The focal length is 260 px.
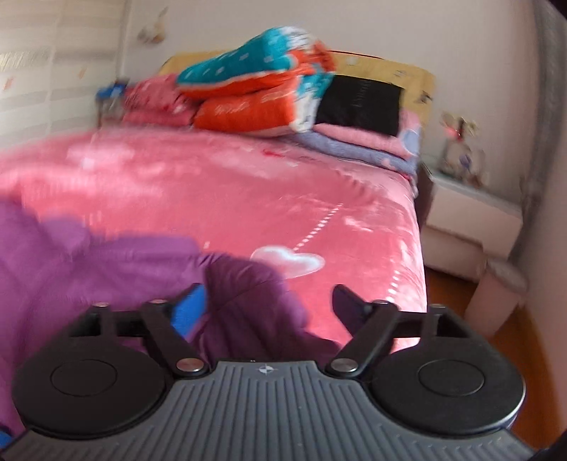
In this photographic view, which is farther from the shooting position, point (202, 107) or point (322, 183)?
point (202, 107)

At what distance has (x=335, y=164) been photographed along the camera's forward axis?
903 mm

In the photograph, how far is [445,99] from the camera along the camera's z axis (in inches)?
42.57

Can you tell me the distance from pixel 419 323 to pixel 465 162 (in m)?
1.49

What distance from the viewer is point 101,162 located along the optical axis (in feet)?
1.82

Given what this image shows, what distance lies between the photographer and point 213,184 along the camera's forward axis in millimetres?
511

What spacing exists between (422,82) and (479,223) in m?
0.76

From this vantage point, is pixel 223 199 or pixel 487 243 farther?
pixel 487 243

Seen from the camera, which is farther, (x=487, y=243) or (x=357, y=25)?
(x=357, y=25)

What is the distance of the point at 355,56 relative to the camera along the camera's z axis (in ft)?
3.81

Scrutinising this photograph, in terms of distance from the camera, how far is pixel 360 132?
95.9 centimetres

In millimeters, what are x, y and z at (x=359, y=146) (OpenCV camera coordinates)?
(330, -332, 985)

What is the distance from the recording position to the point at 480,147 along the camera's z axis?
108.0 cm

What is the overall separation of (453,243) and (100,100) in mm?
2780

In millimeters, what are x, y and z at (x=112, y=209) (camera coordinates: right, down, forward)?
(-254, -31, 348)

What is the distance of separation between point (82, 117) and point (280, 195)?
2265mm

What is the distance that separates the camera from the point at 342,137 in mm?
993

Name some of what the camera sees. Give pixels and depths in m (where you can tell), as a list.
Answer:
- pale bin (496, 294): 0.713 m
- pink bedspread (220, 192): 0.481 m
- jacket (248, 294)
- white nightstand (471, 220): 0.911 m
- headboard (400, 71): 1.086 m
